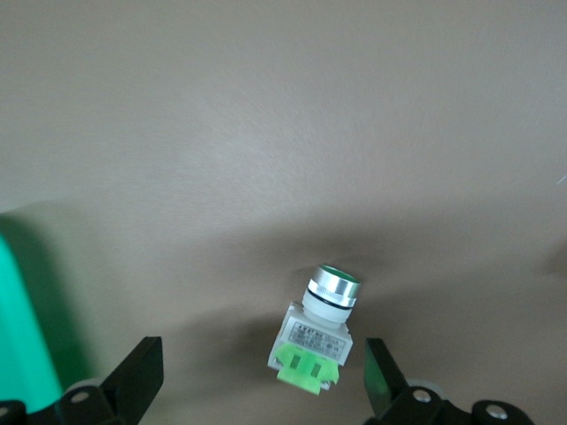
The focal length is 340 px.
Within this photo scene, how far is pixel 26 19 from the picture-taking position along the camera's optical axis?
7.74 inches

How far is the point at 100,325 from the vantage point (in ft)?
0.688

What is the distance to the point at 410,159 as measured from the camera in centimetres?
19.6

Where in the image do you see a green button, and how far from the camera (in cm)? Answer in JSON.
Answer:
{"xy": [318, 335], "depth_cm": 17.9}

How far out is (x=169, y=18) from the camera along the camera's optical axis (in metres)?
0.194

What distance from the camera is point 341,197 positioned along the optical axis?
0.199 meters

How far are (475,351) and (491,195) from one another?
0.094m

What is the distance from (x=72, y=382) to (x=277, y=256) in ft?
0.499

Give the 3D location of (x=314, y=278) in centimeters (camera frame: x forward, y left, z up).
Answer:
(19.3, -1.6, -3.5)

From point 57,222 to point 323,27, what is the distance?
19.4 cm

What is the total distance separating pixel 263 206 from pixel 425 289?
0.107 metres

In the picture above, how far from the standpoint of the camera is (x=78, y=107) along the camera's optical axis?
20.0cm

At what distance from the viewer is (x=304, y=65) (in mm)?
194

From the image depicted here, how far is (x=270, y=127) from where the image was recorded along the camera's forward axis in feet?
0.648

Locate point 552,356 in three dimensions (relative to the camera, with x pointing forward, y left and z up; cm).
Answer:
(20.4, -15.9, -8.4)
